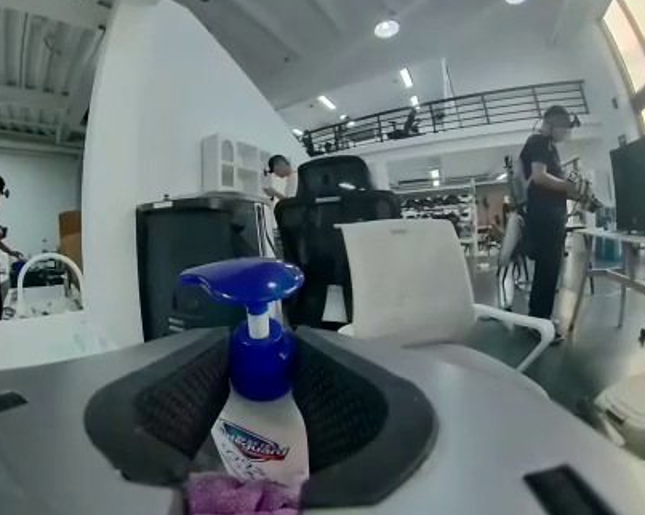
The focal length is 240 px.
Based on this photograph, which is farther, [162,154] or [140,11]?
[162,154]

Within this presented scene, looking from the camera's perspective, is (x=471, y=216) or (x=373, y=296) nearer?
(x=373, y=296)

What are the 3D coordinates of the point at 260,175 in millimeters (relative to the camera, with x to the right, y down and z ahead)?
(-734, -993, 2737)

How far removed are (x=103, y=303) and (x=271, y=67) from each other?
640.3cm

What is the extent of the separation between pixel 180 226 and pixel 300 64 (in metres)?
6.284

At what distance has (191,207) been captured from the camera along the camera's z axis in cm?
89.8

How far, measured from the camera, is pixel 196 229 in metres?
0.949

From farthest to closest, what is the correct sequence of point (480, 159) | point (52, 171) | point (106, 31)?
point (480, 159) → point (52, 171) → point (106, 31)

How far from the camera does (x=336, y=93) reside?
5801 millimetres

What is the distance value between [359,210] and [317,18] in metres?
5.815

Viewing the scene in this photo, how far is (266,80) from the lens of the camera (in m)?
5.226

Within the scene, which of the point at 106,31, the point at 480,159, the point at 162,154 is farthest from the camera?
the point at 480,159

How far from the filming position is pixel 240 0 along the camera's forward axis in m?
3.020

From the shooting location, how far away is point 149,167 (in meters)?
1.659

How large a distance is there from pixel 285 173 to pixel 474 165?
15.715ft

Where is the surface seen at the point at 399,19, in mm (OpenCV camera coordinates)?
(2074, -5045, 3893)

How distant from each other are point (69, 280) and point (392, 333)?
5.780ft

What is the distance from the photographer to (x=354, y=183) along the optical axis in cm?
90.2

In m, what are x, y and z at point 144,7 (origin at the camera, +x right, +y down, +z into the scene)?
(-0.967, -1.464, 0.689)

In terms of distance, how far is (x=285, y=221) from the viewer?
1016 millimetres

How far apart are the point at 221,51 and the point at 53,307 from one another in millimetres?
3304

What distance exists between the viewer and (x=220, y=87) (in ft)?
7.418

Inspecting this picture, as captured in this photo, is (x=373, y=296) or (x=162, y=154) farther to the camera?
(x=162, y=154)
